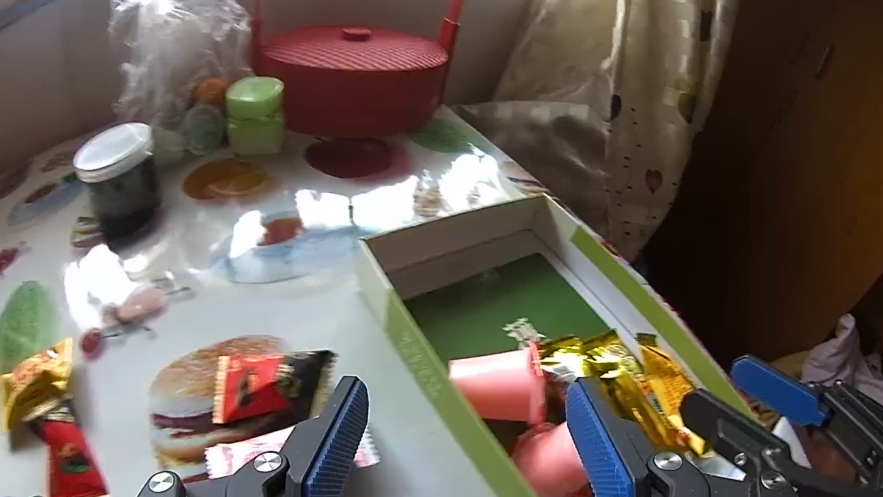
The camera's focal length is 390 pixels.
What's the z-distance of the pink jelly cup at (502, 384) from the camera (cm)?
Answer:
16.7
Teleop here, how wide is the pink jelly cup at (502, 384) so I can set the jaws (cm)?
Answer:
3.5
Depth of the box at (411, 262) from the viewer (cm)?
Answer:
24.0
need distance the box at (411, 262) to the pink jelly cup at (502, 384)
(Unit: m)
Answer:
0.106
